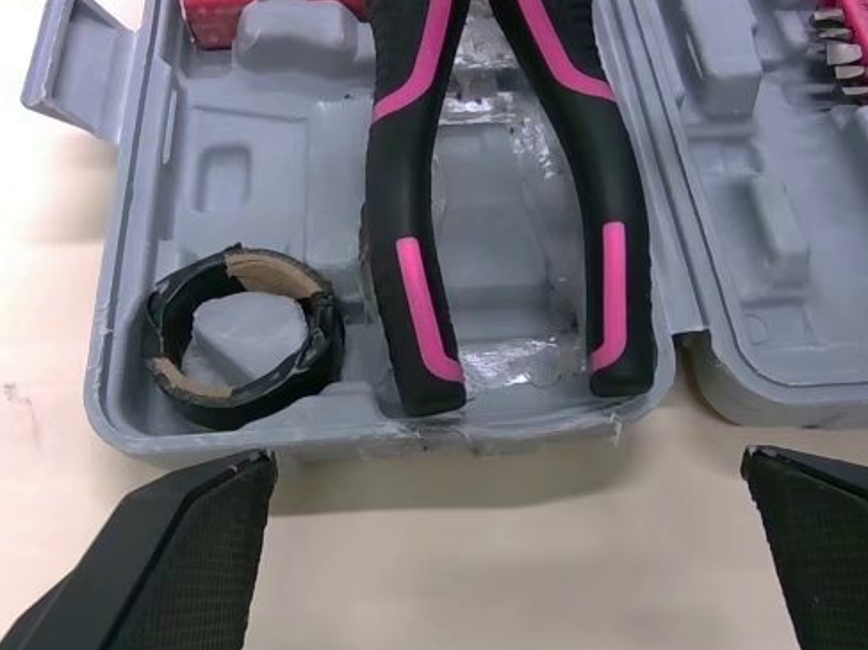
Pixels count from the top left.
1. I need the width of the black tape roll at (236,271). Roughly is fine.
0.04 meters
